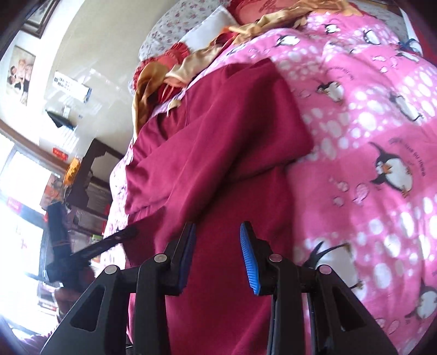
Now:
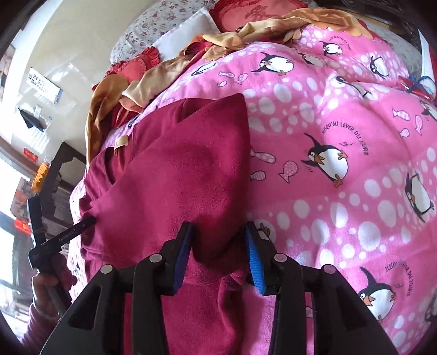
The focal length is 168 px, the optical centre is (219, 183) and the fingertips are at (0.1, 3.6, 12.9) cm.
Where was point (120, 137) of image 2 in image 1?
[173, 101]
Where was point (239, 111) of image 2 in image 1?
[272, 67]
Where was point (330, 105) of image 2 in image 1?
[327, 59]
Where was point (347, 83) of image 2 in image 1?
[337, 45]
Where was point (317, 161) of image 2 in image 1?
[323, 91]
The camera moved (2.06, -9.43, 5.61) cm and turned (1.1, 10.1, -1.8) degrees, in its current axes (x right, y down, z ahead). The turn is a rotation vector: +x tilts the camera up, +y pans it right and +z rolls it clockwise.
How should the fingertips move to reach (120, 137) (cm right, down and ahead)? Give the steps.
Same point in image 1: (173, 101)
Lens distortion: too large to triangulate
Depth: about 23.8 cm
Right of the camera: about -16.4 cm
Down from the camera: about -7.6 cm
From the fingertips = (right, down, depth) - fingertips = (-16.4, -7.6, 23.8) - (0.1, 3.6, 12.9) = (-16.5, -11.2, 10.9) cm
Between the fingers? no
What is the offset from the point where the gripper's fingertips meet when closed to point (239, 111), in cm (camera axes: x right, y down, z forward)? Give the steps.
Same point in image 1: (272, 67)
Lens distortion: too large to triangulate
Depth: about 13.0 cm
Right of the camera: about 1.7 cm
Down from the camera: about -5.9 cm
From the fingertips = (right, down, depth) - fingertips = (1.7, -5.9, 13.0) - (0.1, 3.6, 12.9) = (1.6, -9.5, 0.1) cm
Between the fingers? no
